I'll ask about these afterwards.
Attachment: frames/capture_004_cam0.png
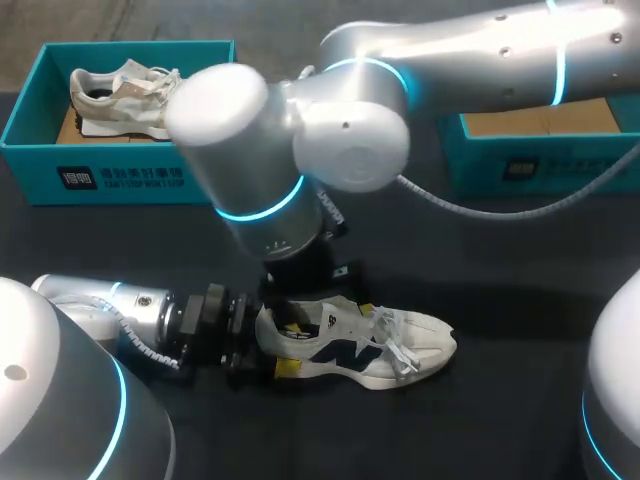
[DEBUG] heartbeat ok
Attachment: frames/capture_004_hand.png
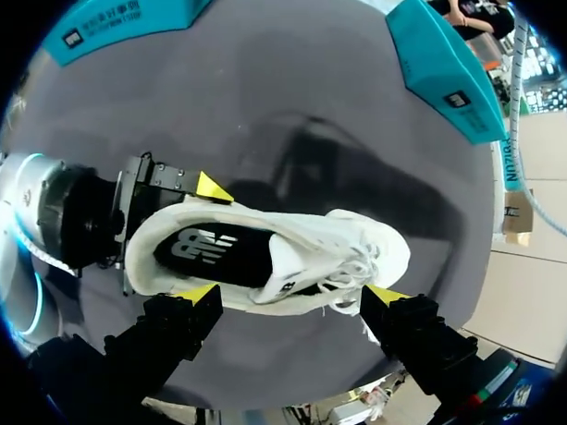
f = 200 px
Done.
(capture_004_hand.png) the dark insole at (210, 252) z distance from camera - 17 centimetres.
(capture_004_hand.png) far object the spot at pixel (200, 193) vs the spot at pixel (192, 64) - The spot at pixel (192, 64).
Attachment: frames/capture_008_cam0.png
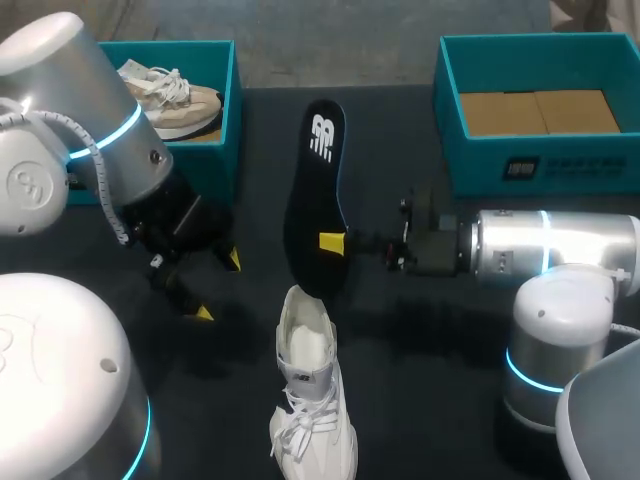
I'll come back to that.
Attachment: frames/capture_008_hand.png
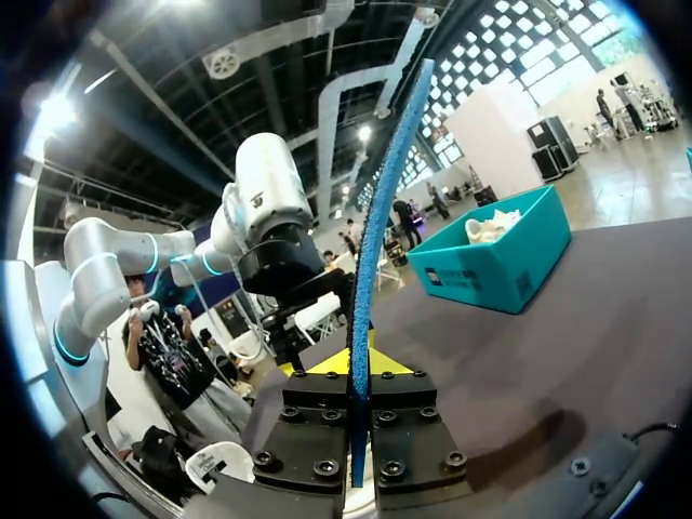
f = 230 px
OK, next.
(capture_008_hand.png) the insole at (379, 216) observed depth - 8 centimetres.
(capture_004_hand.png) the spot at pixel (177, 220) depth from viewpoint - 10 centimetres.
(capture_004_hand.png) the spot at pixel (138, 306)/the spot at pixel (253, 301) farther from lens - The spot at pixel (138, 306).
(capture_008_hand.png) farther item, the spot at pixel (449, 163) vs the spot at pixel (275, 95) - The spot at pixel (449, 163).
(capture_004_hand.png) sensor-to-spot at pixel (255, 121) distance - 21 centimetres.
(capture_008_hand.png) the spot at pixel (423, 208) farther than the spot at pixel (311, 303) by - 656 centimetres.
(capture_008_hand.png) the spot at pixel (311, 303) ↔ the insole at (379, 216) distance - 21 centimetres.
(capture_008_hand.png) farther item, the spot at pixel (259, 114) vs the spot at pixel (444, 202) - The spot at pixel (444, 202).
